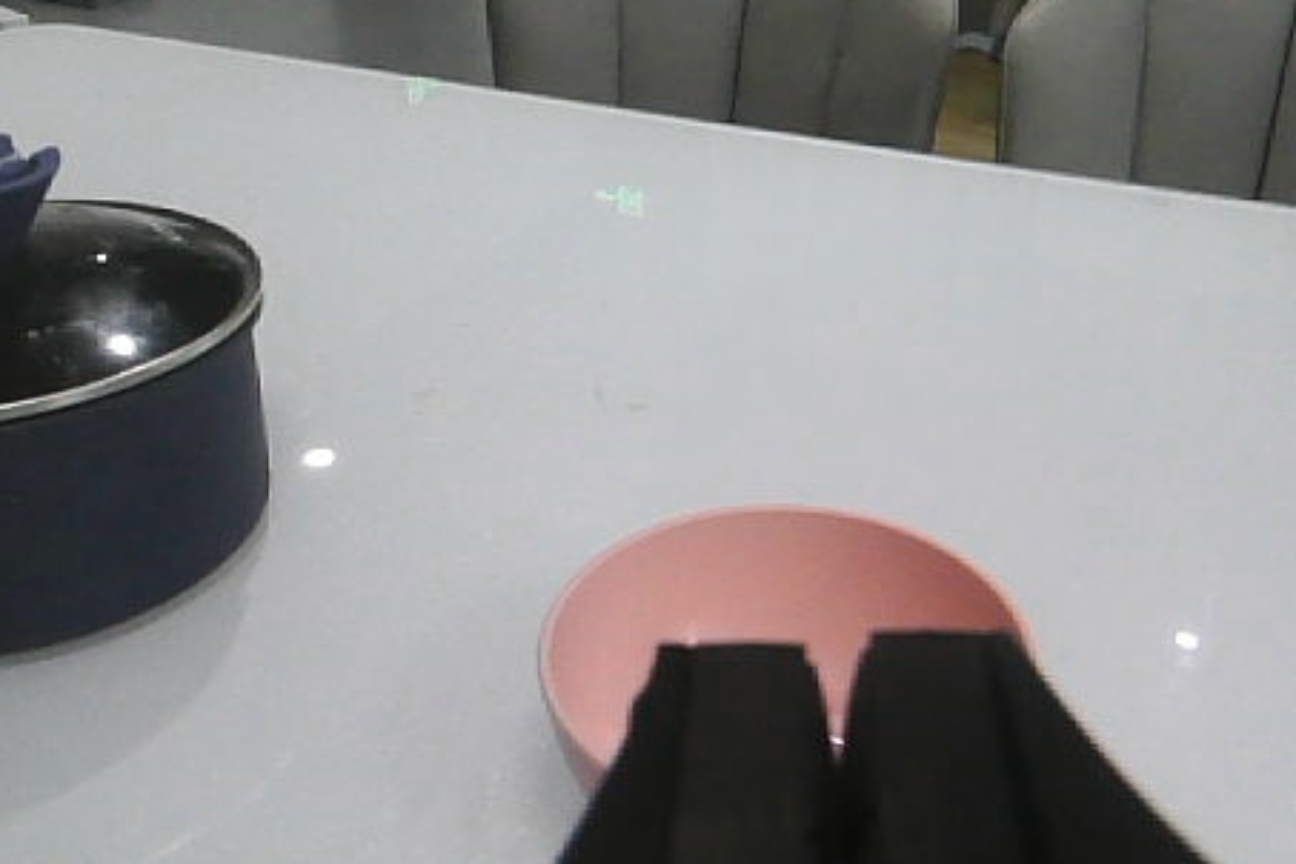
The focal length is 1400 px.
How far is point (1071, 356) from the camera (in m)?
0.688
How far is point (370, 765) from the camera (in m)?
0.419
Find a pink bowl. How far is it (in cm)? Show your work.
Position in the image: (802, 576)
Edges: (542, 671), (985, 577)
Apparent span = sqrt((985 - 542)^2 + (671 - 577)^2) = 453 px
Physical span: about 13.1 cm
Distance from the camera = focal length * physical span / apparent span = 1400 * 13.1 / 453 = 40.5 cm
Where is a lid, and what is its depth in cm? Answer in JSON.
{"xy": [72, 307], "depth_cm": 46.8}
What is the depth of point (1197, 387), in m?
0.667
